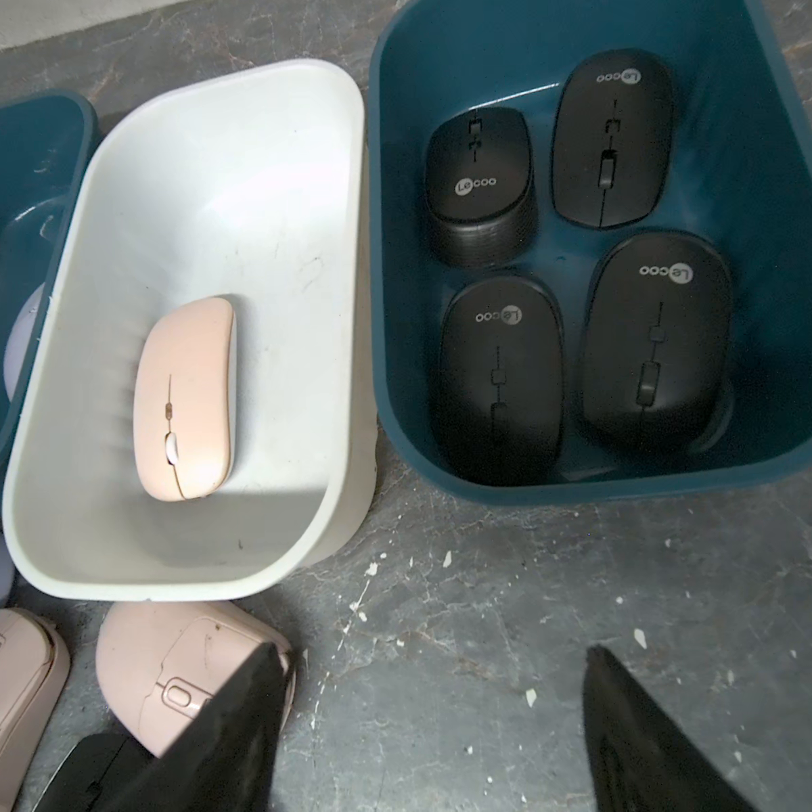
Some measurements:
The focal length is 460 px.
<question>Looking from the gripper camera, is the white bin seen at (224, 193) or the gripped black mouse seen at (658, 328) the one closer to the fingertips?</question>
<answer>the gripped black mouse</answer>
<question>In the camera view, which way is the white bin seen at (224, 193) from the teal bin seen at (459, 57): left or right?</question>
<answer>left</answer>
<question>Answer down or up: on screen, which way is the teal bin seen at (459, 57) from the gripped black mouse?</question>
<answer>up</answer>
